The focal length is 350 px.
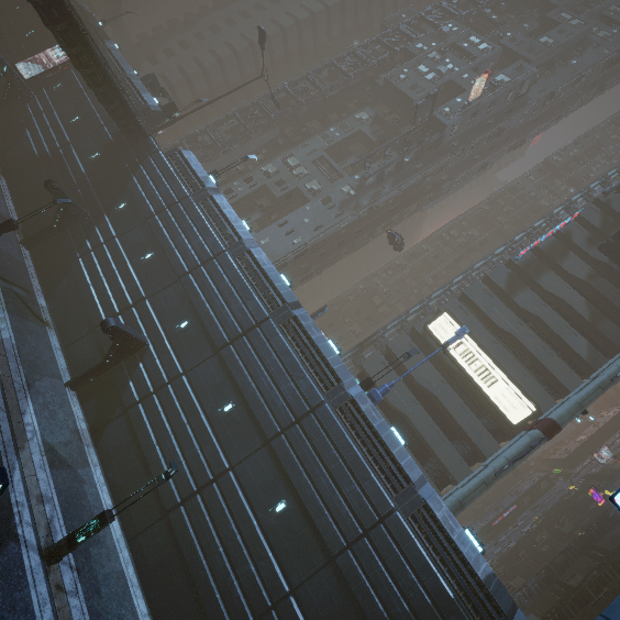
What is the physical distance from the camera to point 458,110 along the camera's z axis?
41.2 meters

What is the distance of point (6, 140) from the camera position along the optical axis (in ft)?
101

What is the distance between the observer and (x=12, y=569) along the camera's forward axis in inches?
486

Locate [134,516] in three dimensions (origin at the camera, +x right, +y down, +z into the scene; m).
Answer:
(-8.91, 10.42, 18.46)

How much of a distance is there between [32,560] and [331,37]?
7890 centimetres

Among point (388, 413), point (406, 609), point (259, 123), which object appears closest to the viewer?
point (406, 609)

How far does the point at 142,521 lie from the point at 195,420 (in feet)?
17.2

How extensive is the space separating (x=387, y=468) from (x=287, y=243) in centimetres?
2793

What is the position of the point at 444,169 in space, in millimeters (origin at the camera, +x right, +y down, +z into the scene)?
(17824, -18646, 45626)

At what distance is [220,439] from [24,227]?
22.8m

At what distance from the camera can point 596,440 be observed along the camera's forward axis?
46788 millimetres

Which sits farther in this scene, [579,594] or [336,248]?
[336,248]

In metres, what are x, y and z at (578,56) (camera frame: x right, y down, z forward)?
(37.42, -35.36, 47.10)

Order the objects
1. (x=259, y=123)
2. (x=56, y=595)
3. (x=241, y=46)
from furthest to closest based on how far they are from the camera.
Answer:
1. (x=241, y=46)
2. (x=259, y=123)
3. (x=56, y=595)

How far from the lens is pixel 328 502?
17.6m

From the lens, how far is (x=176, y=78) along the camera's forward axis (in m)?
54.0

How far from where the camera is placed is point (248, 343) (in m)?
21.3

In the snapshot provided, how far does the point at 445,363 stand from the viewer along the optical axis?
3086cm

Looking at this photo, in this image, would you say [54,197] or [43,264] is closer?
[54,197]

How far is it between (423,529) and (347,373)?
8.27 meters

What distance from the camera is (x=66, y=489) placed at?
53.9 ft

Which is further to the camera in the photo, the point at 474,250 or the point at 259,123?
the point at 474,250

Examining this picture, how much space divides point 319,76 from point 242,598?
54.8 meters
